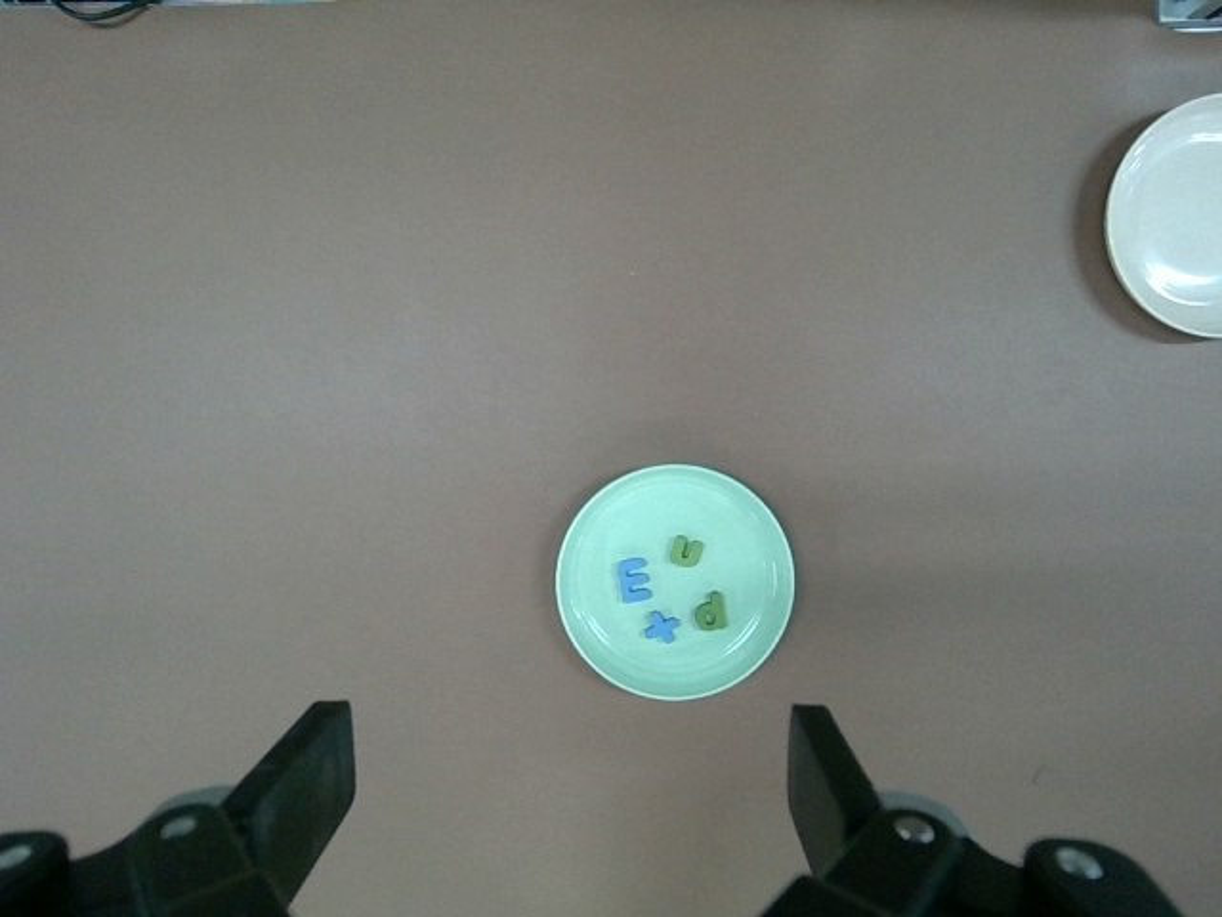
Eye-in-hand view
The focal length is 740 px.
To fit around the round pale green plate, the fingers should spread 19.9 cm.
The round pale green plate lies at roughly 63.9 cm from the camera.
